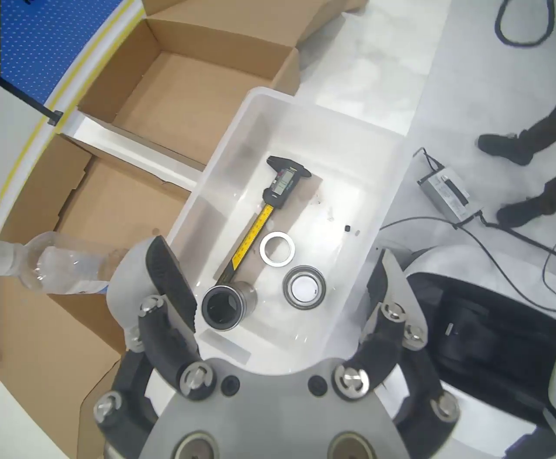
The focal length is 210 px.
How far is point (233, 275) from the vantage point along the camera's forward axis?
12.00 inches

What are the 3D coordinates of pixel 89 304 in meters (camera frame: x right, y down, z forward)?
(-0.273, 0.095, 0.292)

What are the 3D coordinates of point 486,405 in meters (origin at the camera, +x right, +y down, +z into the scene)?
(0.606, 0.474, 0.509)

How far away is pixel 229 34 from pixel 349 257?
1.290 feet

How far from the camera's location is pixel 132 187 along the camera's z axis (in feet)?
1.166

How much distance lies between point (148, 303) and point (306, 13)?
0.470 meters

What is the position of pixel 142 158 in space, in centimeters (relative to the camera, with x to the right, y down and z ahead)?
(-24.0, -14.6, 36.6)

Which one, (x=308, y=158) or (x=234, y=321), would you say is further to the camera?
(x=308, y=158)

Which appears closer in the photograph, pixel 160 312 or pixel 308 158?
pixel 160 312

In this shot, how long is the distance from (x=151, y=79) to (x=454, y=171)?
117.0 cm

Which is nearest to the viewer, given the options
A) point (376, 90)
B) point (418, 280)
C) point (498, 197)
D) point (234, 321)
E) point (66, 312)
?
point (234, 321)

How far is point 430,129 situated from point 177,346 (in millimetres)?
1438

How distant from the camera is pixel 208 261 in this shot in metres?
0.314

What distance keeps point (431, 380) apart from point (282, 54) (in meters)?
0.407

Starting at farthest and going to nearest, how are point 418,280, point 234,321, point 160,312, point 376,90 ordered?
point 418,280
point 376,90
point 234,321
point 160,312

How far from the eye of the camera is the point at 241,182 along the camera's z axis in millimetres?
313

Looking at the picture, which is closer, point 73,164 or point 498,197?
point 73,164

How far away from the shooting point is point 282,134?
0.303 metres

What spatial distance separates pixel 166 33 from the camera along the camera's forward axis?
36.3cm

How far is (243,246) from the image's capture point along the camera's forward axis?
305 millimetres

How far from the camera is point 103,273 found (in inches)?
9.80

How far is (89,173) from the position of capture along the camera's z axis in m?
0.374

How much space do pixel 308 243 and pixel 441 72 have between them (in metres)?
1.550
